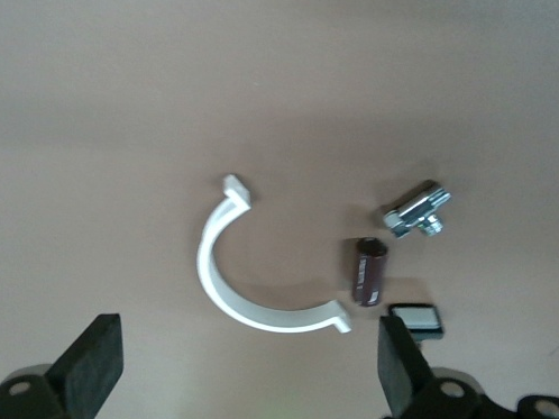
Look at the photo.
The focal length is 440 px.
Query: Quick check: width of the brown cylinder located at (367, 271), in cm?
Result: The brown cylinder located at (367, 271): about 2.7 centimetres.
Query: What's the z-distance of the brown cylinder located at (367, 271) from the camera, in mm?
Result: Estimated at 402 millimetres.
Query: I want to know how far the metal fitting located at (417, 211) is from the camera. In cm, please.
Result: Close to 38.0 centimetres.
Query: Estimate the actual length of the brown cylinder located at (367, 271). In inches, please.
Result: About 2.7 inches, I think.
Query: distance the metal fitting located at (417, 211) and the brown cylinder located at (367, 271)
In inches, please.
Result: They're about 2.8 inches apart.
